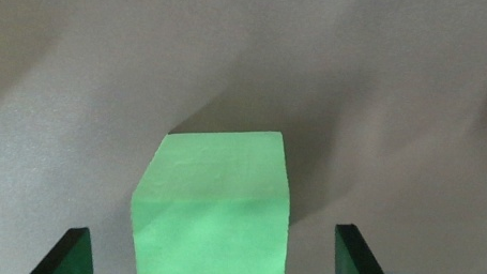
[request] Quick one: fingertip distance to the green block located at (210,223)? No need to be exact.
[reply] About 2 centimetres straight-line.
